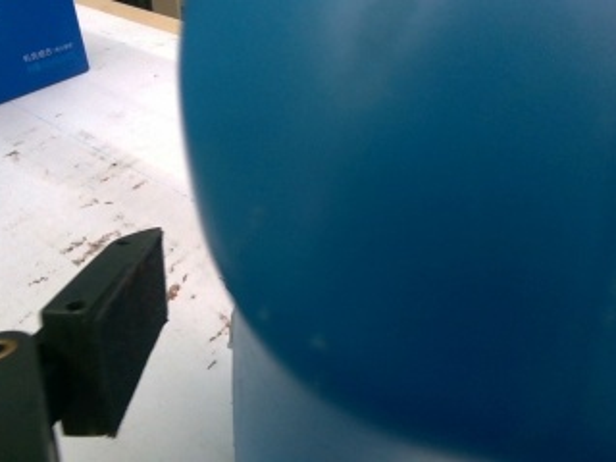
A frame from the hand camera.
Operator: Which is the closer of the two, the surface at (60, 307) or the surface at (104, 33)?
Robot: the surface at (60, 307)
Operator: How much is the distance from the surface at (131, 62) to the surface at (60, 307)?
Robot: 41.0 centimetres
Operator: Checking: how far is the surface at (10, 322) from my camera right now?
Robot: 18.1 centimetres
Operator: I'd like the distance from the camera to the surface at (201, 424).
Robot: 15.8 centimetres
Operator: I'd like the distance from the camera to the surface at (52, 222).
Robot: 23.1 centimetres
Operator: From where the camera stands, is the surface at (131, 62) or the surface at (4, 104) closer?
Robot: the surface at (4, 104)
